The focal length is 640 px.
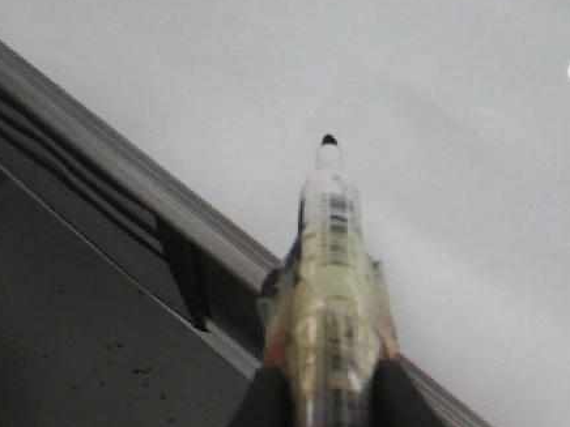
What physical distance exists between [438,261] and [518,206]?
0.04 metres

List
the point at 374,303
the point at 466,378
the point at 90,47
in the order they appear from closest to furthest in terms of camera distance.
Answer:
the point at 374,303 → the point at 466,378 → the point at 90,47

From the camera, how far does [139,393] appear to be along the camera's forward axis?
3.559 ft

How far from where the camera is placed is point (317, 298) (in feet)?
0.39

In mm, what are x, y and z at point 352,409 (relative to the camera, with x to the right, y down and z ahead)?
(11, 31, 99)

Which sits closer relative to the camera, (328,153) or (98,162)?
(328,153)

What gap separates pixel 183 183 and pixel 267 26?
82mm

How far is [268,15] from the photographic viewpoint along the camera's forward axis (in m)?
0.25

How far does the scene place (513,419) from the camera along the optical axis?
240mm

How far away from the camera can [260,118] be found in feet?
0.87

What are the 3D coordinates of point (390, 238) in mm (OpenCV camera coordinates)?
(41, 10, 247)

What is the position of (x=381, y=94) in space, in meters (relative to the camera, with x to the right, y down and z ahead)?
(0.036, -0.044, 0.237)

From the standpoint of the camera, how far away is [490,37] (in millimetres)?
221

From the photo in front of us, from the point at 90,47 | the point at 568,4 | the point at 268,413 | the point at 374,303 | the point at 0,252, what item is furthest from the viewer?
the point at 0,252

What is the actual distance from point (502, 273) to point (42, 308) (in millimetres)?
1066

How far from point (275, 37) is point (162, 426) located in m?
0.93

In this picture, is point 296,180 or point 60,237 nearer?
point 296,180

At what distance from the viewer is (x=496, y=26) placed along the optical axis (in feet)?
0.72

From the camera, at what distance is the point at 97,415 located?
42.14 inches

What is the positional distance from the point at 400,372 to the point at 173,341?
3.470 ft

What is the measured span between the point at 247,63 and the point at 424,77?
0.07m

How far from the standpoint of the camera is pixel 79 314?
115.0 centimetres

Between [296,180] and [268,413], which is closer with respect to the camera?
[268,413]
